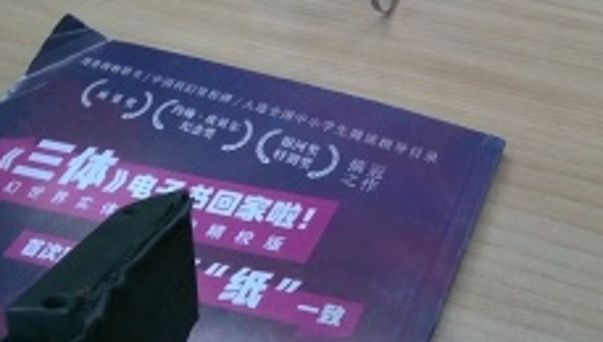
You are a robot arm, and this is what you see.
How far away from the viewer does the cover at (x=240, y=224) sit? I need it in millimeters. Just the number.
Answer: 177
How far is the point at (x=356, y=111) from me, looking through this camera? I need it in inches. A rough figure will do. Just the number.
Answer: 8
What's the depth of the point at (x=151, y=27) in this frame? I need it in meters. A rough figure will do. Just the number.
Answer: 0.27
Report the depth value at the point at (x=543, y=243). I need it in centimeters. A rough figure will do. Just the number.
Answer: 16
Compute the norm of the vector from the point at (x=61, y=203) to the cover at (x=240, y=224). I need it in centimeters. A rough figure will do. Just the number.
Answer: 6
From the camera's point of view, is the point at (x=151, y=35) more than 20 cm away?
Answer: yep
